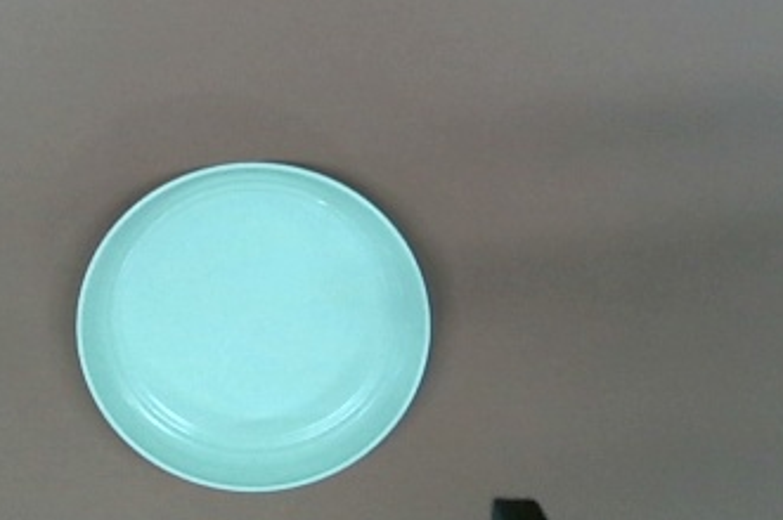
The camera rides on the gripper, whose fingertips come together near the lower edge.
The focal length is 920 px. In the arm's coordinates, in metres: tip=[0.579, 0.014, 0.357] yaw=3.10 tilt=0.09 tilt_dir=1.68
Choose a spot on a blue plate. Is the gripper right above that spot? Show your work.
Blue plate: pixel (254, 310)
Where the gripper would land: (254, 166)
Offset right in the picture: about -0.001 m
Offset up in the picture: about -0.088 m
Picture right, in the arm's axes = (cos(yaw), sin(yaw)) = (cos(3.10), sin(3.10)) = (-0.999, 0.042)
Picture up, in the arm's axes = (-sin(yaw), cos(yaw)) = (-0.042, -0.999)
Move = offset right * picture right + offset up * picture up = -0.001 * (-0.999, 0.042) + (-0.088) * (-0.042, -0.999) = (0.005, 0.088) m
Goal = tip + move = (0.579, 0.014) + (0.005, 0.088) = (0.584, 0.102) m
Length of the move = sqrt(0.005^2 + 0.088^2) = 0.088 m
Lined up (within 0.02 m)? 0.088 >= 0.02, so no
